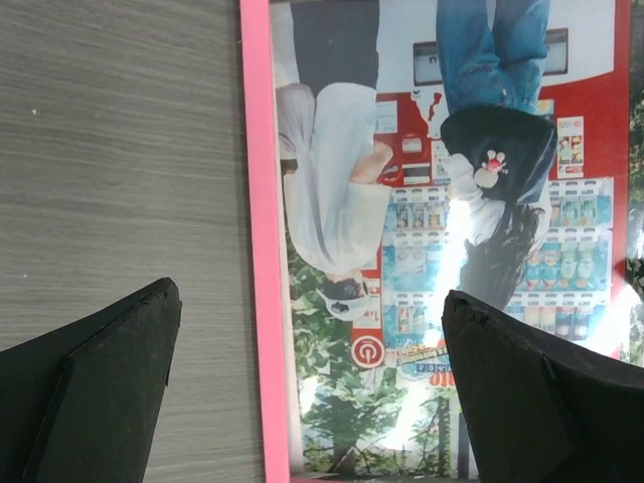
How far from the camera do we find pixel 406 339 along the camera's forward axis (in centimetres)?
34.8

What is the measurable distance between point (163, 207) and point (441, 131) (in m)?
0.214

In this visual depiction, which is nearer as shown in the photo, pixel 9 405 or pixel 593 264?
pixel 9 405

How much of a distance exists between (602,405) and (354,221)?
0.278 metres

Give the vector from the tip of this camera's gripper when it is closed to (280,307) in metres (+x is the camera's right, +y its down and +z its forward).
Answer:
(-0.031, 0.035, 0.205)

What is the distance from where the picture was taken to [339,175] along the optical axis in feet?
1.108

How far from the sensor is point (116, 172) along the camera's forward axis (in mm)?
303

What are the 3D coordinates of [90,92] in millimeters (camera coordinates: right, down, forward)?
(-156, -100, 290)

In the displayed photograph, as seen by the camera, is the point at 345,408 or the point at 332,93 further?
the point at 345,408

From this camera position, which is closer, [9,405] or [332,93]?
[9,405]

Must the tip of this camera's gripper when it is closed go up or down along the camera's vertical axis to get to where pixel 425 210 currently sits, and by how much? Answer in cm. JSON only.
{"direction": "up", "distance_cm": 4.2}

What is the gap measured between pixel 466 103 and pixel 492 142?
0.114 ft

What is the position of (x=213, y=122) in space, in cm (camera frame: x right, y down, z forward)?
(-8.1, -9.0, 32.6)

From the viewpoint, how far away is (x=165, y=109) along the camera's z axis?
31.1 centimetres

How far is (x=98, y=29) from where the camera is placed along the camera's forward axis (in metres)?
0.287

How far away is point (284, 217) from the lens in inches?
13.58

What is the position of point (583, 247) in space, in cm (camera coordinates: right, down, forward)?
(19.1, 0.4, 31.5)

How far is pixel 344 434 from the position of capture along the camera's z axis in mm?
364

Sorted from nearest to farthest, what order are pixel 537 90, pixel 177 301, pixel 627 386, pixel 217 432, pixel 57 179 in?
pixel 627 386 → pixel 177 301 → pixel 57 179 → pixel 537 90 → pixel 217 432

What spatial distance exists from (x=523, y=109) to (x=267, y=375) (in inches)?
11.31

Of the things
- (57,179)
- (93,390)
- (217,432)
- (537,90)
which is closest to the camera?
(93,390)

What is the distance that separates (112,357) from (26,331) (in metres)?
0.251

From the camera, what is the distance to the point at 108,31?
0.290 metres

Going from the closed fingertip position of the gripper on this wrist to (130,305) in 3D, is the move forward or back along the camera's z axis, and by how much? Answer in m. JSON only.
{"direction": "back", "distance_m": 0.033}

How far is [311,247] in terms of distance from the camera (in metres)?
0.347

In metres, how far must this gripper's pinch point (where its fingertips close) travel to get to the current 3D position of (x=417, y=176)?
0.208

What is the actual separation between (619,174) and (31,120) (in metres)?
0.402
